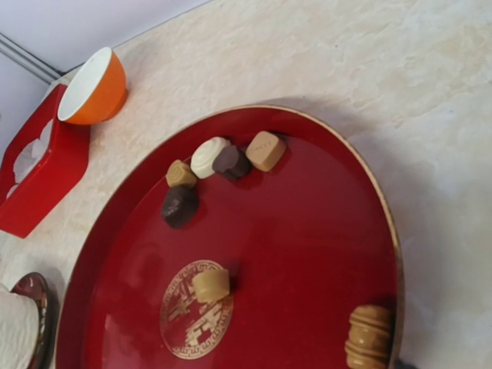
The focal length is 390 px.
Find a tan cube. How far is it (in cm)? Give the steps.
Position in the image: (265, 150)
Endpoints: (254, 166), (275, 135)
Apparent span = sqrt((275 - 254)**2 + (166 - 135)**2) = 37 px
Actual span ~ 2.7 cm
Distance = focal length * actual span / apparent span = 390 * 2.7 / 37 = 28.5 cm
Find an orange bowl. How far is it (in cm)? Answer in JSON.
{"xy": [94, 96], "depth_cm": 45.7}
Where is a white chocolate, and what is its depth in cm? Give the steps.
Position in the image: (204, 157)
Endpoints: (196, 175), (218, 137)
Apparent span = sqrt((218 - 196)**2 + (175 - 137)**2) = 44 px
Actual span ~ 3.6 cm
Distance = focal length * actual span / apparent span = 390 * 3.6 / 44 = 31.9 cm
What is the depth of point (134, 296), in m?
0.31
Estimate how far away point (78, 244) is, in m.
0.42
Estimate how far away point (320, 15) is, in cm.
32.9
